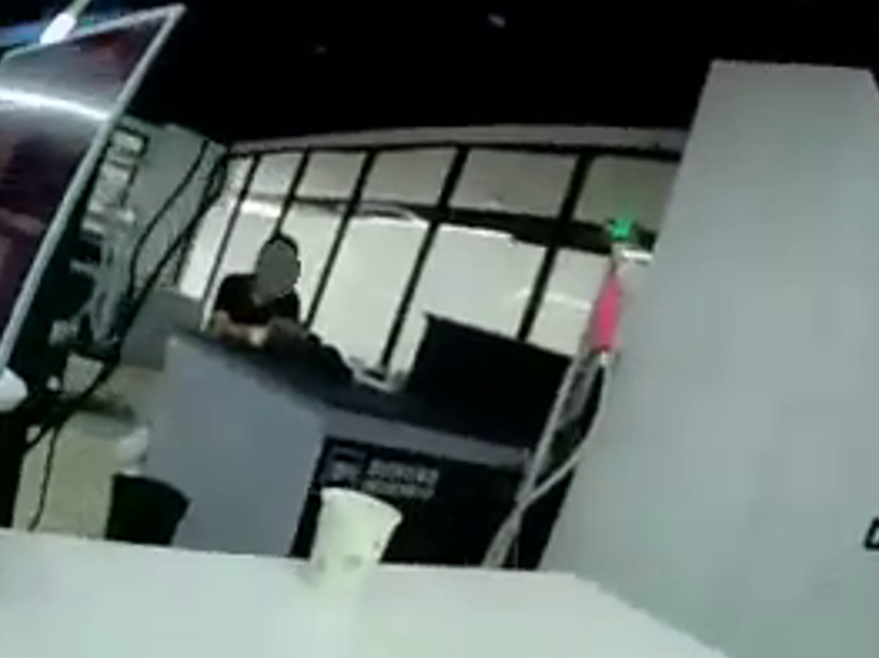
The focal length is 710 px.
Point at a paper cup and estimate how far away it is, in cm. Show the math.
Position in the image: (359, 526)
Edges: (348, 577), (363, 495)
Size in the image = sqrt((363 - 348)**2 + (577 - 495)**2) = 83 px
Actual size ~ 7.3 cm
Depth = focal length * actual size / size in the image = 710 * 7.3 / 83 = 62.4 cm
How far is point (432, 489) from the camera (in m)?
2.494
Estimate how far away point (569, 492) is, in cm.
283.4
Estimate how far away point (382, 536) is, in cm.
61.5
